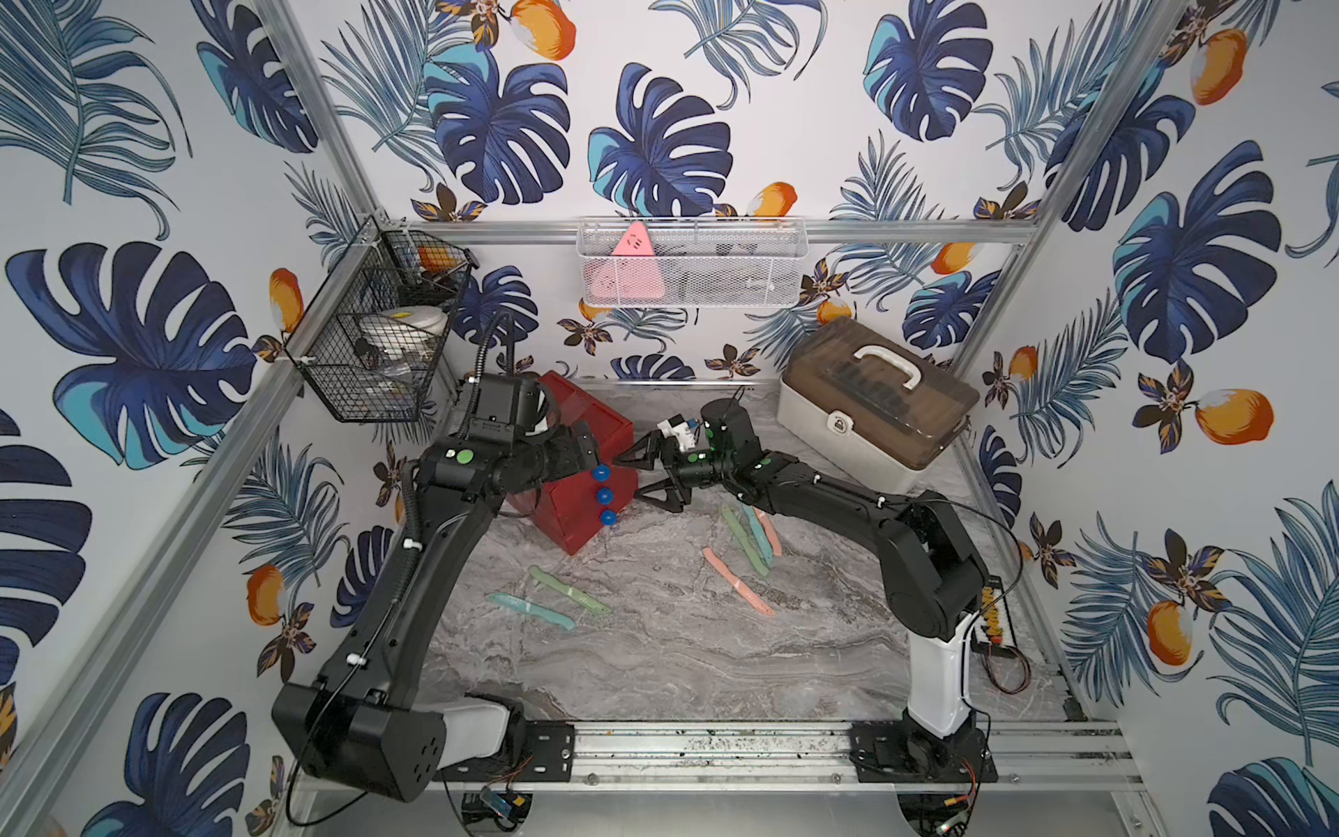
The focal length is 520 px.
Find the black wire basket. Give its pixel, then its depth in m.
(371, 346), 0.841 m
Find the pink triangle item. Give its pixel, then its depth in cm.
(632, 277), 89.4 cm
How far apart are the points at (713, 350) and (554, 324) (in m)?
0.36
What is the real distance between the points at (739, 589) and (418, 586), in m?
0.60
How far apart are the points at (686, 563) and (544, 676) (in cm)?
30.3
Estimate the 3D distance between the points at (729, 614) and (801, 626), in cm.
12.3
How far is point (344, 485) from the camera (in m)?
0.88
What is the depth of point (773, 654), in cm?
85.5
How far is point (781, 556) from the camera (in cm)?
96.1
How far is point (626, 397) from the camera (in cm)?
122.2
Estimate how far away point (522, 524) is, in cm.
100.5
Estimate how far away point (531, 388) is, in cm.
57.6
